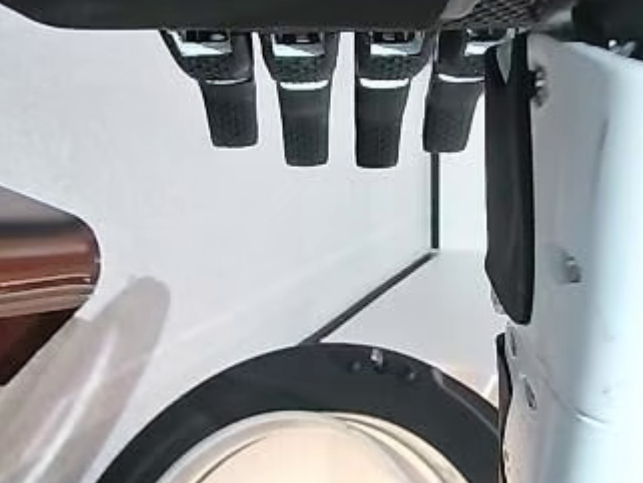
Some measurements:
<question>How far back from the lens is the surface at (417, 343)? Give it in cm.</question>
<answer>126.2</answer>
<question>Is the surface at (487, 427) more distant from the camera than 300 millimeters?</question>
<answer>yes</answer>
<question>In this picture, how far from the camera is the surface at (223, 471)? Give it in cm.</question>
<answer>54.3</answer>
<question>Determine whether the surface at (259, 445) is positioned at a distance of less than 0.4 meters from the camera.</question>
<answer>no</answer>
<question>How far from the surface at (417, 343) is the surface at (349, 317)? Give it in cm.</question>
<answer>18.3</answer>
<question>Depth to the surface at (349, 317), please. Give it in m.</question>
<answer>1.389</answer>
